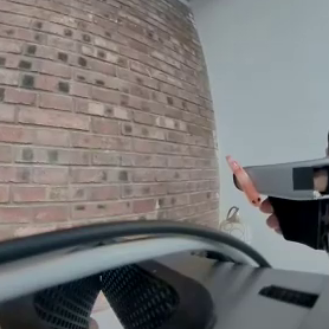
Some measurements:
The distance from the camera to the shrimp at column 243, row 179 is 16.9 centimeters.
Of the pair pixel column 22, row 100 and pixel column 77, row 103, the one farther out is pixel column 77, row 103.
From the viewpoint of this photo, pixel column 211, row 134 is 111.7 centimeters away.
